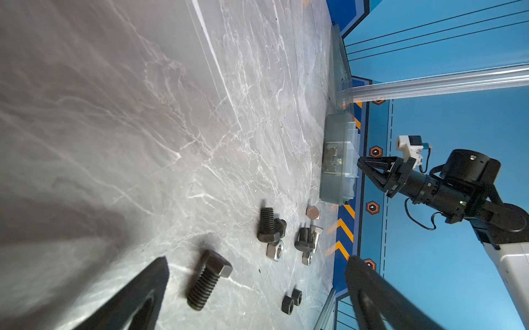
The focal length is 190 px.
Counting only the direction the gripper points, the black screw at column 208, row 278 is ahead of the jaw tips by 2.2cm.
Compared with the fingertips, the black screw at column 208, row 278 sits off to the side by 3.4cm to the left.
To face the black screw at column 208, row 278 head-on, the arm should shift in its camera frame down.
